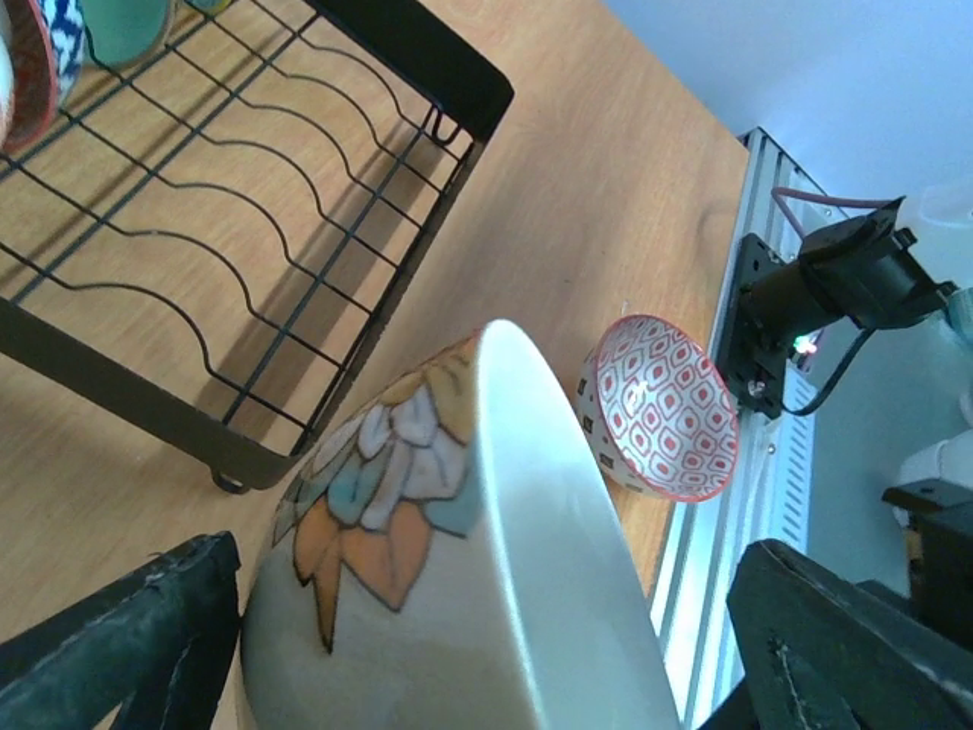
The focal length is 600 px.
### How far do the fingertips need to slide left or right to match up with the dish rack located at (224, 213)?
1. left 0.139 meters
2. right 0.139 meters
1

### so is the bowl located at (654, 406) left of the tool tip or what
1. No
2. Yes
1

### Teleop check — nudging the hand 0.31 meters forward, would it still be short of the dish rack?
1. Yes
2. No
2

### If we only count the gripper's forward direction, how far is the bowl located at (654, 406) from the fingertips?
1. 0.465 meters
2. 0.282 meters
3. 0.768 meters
2

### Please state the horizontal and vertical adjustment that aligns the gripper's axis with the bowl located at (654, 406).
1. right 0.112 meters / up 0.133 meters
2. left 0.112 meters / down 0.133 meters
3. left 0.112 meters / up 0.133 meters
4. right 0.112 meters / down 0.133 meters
4

